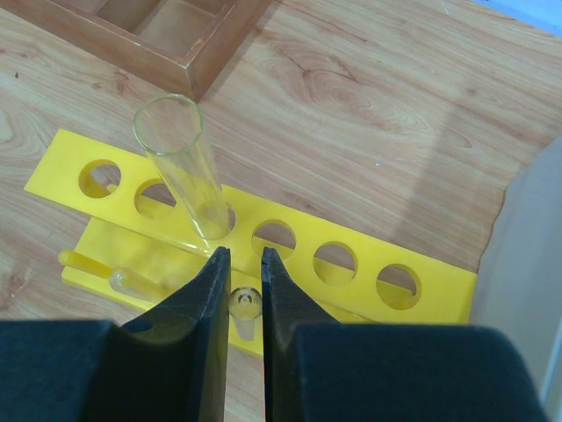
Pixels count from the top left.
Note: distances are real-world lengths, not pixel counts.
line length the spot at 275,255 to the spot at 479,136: 259 millimetres.
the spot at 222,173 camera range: 293 millimetres.
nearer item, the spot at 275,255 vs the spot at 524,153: The spot at 275,255.
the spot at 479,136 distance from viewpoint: 317 millimetres.
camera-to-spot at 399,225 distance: 289 millimetres.
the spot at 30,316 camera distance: 250 millimetres.
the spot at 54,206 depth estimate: 275 millimetres.
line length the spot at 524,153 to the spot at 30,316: 395 millimetres.
